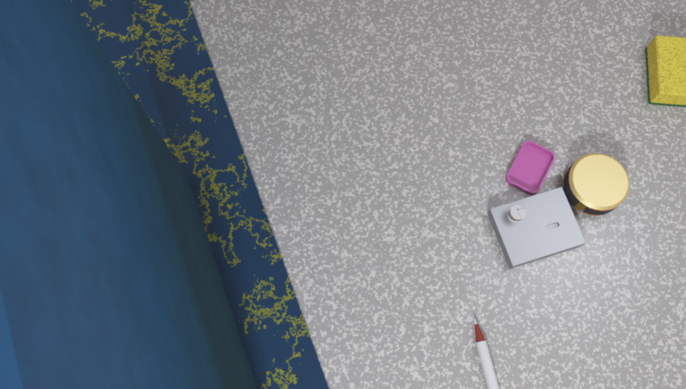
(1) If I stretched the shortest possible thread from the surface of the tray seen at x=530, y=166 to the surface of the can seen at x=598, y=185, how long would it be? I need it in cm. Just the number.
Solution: 2.3
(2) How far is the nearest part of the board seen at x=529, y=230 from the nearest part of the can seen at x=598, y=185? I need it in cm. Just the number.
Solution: 0.6
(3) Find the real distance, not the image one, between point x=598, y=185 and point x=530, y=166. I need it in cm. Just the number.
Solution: 9.7
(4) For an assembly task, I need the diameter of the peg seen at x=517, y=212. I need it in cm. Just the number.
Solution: 2.1
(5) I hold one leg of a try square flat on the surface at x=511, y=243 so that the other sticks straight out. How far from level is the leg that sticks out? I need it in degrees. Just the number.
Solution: 90
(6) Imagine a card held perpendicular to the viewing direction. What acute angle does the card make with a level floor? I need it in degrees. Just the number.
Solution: 18
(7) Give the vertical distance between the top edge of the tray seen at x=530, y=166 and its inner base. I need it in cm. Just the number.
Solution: 0.8
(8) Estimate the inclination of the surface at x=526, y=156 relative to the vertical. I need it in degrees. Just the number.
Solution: 90
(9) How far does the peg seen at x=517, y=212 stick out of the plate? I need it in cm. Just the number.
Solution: 1.7
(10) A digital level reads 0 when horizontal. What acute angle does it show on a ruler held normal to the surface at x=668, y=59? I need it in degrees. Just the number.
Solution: 90
